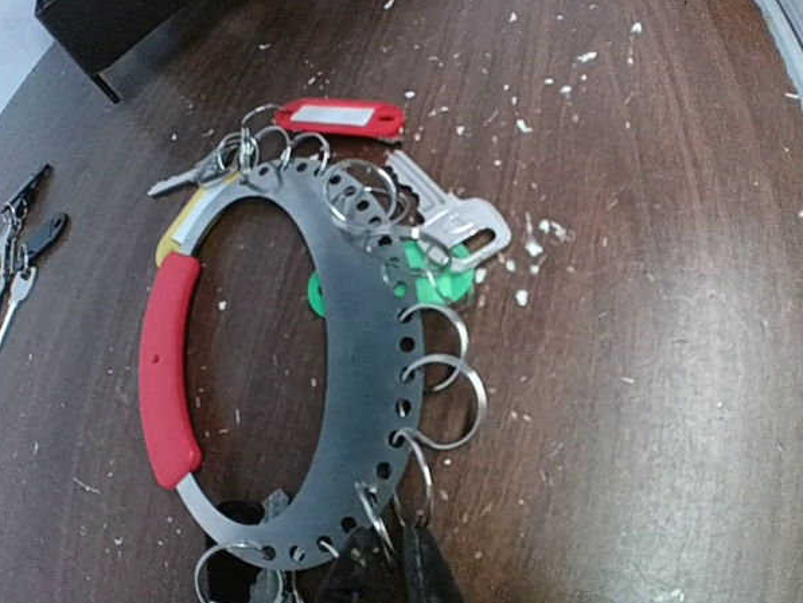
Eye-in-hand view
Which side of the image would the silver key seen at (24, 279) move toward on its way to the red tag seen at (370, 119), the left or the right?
right
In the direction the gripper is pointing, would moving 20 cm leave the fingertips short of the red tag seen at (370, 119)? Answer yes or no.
No.
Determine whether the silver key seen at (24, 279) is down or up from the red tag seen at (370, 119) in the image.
down
